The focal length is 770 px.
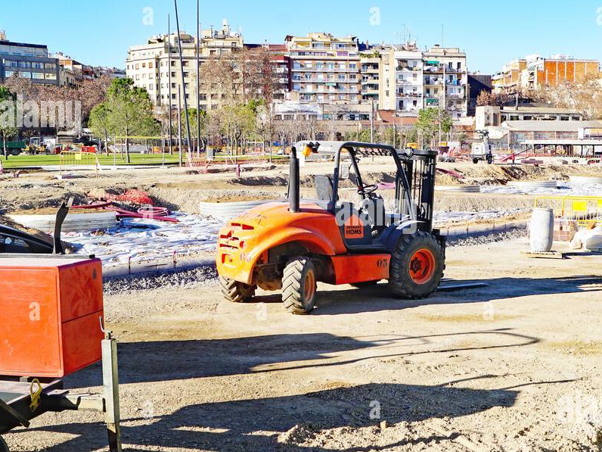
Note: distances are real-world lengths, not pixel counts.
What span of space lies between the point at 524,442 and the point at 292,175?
593cm

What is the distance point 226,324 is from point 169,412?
398 cm

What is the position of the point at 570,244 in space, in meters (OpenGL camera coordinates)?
(7.35, -0.49, -20.42)

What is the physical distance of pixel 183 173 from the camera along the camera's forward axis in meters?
41.9

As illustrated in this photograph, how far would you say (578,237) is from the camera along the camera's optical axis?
65.5ft

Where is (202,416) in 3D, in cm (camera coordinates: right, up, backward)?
(-96, -186, -759)

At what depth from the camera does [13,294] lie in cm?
629

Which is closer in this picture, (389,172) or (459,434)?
(459,434)

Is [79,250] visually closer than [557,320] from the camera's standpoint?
No

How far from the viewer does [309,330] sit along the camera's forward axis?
36.6 feet

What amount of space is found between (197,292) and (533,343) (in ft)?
21.5

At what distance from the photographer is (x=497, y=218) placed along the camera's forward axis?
28929 mm

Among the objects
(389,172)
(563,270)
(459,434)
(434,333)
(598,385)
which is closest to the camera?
(459,434)

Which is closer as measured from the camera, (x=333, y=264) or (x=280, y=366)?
(x=280, y=366)

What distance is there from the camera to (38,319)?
246 inches

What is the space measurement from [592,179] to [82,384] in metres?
50.7

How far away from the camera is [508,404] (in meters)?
7.83

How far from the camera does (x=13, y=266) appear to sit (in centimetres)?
635

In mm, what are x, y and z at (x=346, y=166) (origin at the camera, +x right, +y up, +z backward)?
(756, 970, -12670)

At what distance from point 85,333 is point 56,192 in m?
24.1

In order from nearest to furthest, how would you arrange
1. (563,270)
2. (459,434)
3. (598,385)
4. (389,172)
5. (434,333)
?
(459,434) < (598,385) < (434,333) < (563,270) < (389,172)

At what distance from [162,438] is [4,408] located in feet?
5.31

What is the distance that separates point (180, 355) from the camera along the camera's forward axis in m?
9.94
